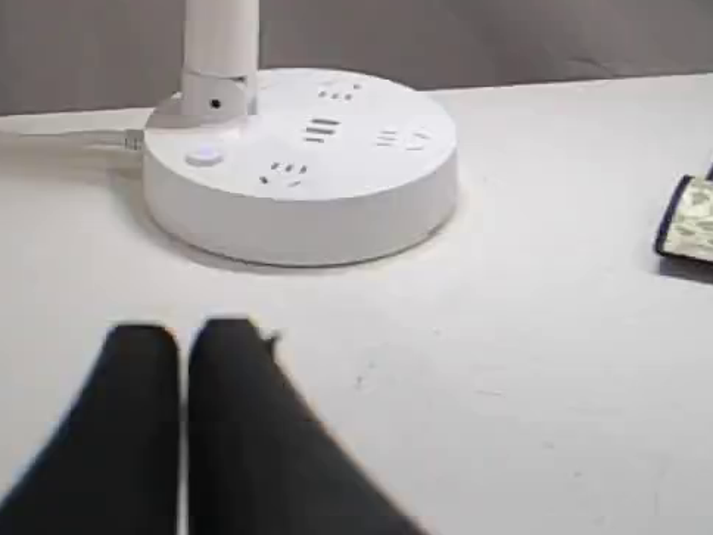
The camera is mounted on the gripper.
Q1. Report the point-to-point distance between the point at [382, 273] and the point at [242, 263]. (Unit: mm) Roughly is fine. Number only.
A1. 59

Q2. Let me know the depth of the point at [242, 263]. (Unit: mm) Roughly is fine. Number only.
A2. 569

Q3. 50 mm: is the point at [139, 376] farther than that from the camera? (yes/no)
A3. Yes

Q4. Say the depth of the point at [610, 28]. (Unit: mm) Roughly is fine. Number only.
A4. 1555

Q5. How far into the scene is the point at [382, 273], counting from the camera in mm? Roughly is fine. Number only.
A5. 566

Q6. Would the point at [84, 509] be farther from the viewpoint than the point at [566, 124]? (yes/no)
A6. No

